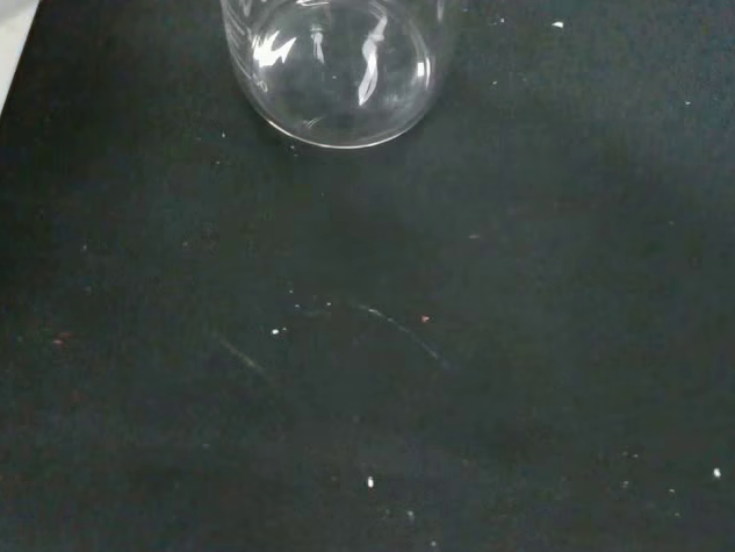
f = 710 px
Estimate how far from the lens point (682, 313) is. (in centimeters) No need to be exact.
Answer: 19
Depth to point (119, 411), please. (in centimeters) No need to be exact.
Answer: 17
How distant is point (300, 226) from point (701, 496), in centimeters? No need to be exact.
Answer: 12
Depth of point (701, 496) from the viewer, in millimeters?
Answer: 175
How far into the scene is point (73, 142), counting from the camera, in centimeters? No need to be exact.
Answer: 20
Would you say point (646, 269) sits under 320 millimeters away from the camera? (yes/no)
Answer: Yes.
